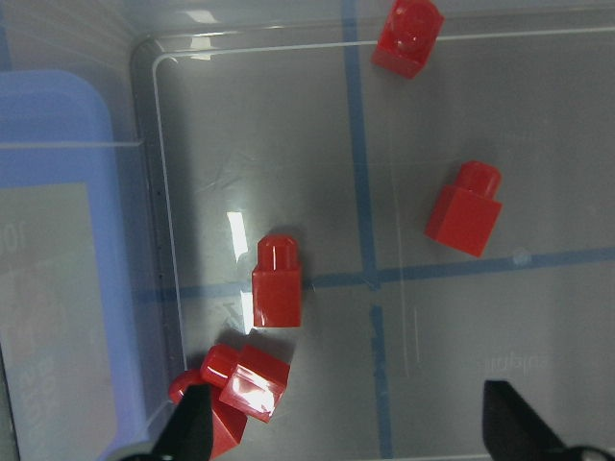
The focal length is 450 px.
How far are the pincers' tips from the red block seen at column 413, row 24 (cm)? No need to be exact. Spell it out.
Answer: Twenty centimetres
